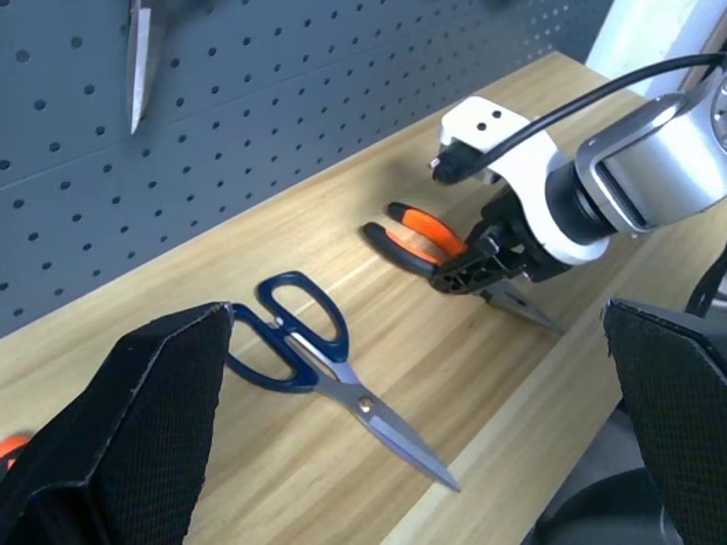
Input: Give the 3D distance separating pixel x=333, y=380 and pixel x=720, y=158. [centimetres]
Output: 22.3 cm
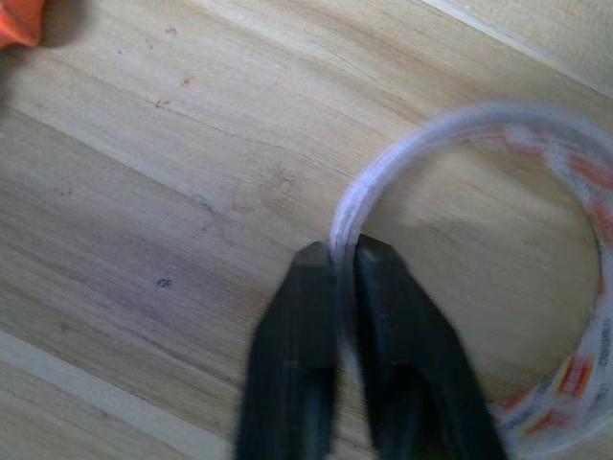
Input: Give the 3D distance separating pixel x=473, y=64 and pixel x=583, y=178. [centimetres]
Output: 4.4 cm
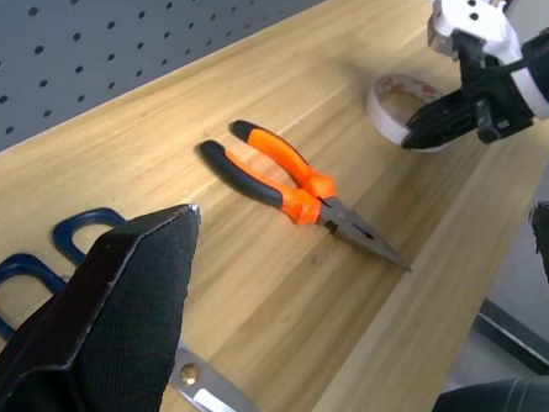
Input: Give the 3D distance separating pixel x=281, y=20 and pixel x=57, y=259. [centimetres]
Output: 29.9 cm
